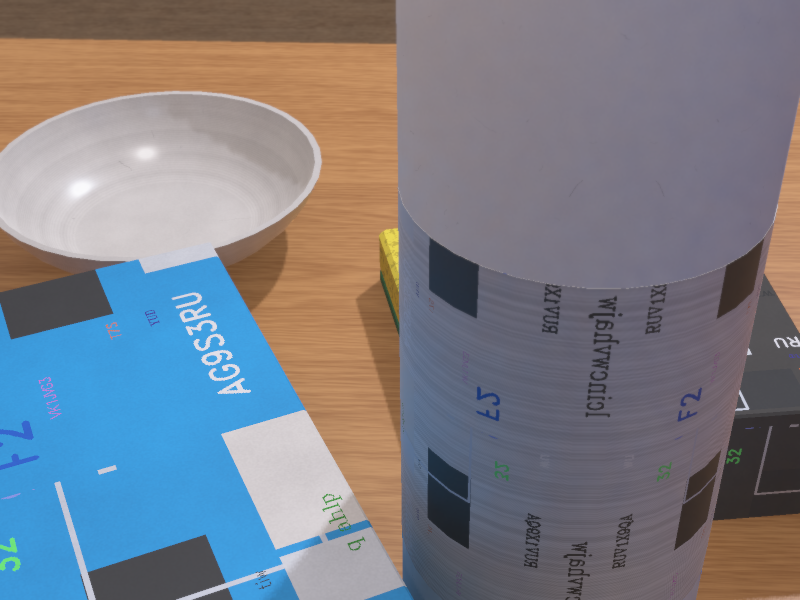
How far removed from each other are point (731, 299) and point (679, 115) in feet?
0.180

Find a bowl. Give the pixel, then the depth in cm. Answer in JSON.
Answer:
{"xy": [155, 179], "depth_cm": 57.9}

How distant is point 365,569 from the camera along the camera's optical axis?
307 mm

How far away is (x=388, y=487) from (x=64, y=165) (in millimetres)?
247

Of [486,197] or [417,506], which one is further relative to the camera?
[417,506]

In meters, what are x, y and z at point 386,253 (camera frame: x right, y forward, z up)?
(-0.006, 0.494, 0.019)

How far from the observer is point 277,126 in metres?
0.569

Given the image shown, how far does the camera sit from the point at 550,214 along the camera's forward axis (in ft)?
0.791

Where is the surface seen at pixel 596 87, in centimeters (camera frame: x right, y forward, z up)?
(3.6, 22.3, 3.9)

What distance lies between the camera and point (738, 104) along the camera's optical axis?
0.231m

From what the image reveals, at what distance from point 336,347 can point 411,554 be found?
155 millimetres

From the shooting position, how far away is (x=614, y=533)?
0.964ft

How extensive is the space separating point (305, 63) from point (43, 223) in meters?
0.213

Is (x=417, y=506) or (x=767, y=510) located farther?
(x=767, y=510)

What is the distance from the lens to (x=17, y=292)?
0.405m

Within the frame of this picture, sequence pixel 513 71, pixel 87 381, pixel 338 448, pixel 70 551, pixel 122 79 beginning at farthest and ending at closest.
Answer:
pixel 122 79, pixel 338 448, pixel 87 381, pixel 70 551, pixel 513 71

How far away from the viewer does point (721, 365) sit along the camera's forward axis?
27.6cm

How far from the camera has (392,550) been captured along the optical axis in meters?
0.397
